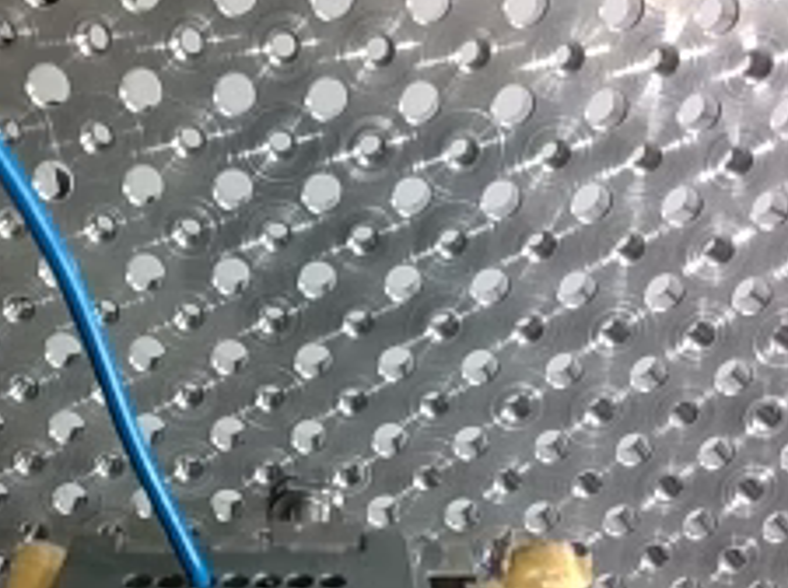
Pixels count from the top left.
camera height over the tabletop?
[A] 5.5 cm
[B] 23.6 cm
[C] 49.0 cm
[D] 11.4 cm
[B] 23.6 cm
